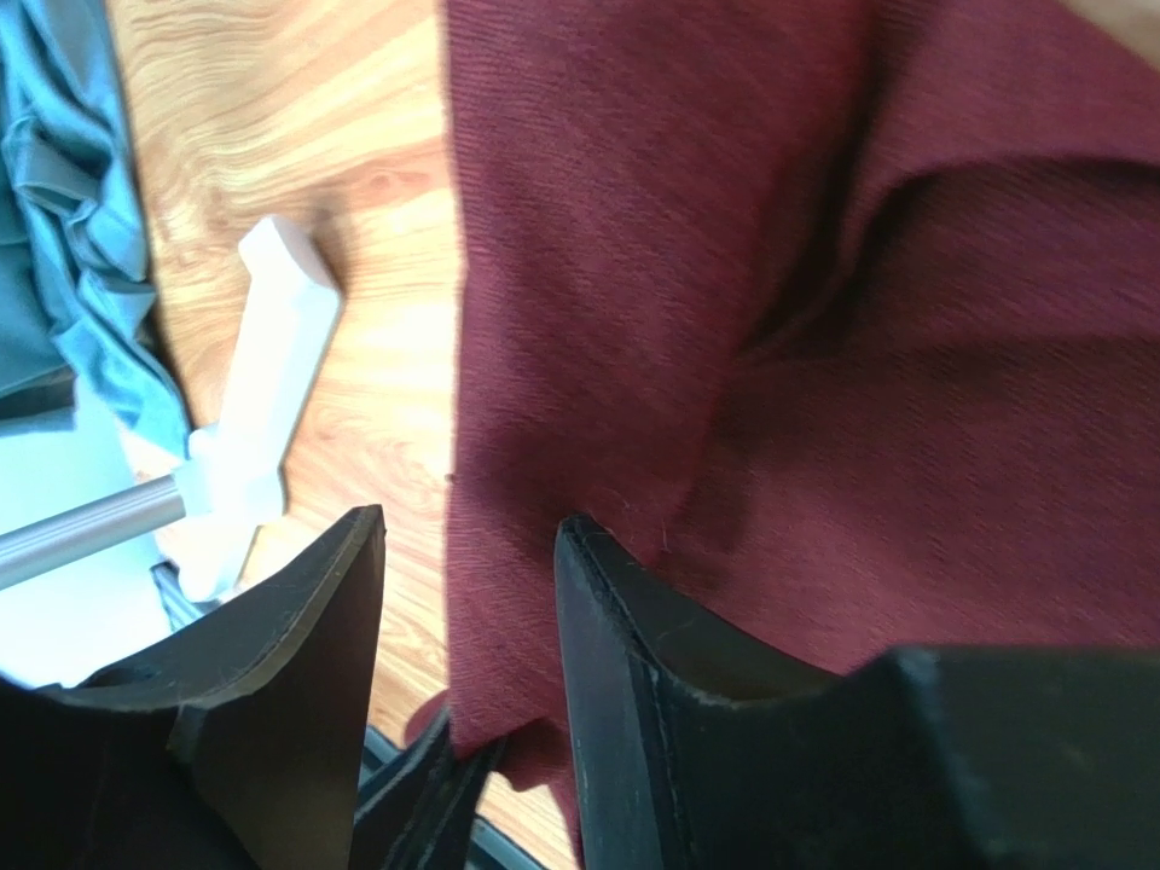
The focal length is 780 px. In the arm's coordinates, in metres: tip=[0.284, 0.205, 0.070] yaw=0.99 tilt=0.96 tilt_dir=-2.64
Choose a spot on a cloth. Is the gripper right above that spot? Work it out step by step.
Cloth: pixel (858, 334)
Spot straight below the gripper: (466, 521)
Offset right in the image ≈ 0.047 m
Offset up in the image ≈ 0.042 m
Image right, in the arm's axes = (cos(yaw), sin(yaw)) = (cos(0.99), sin(0.99)) = (0.549, 0.836)
Image up, in the arm's axes = (-sin(yaw), cos(yaw)) = (-0.836, 0.549)
Move = offset right × image right + offset up × image up = 0.047 × (0.549, 0.836) + 0.042 × (-0.836, 0.549) = (-0.009, 0.062) m
Goal = tip + move = (0.284, 0.205) + (-0.009, 0.062) = (0.275, 0.267) m
Length of the move = √((-0.009)² + 0.062²) = 0.063 m
Lined up (within 0.02 m)? 0.063 ≥ 0.02, so no
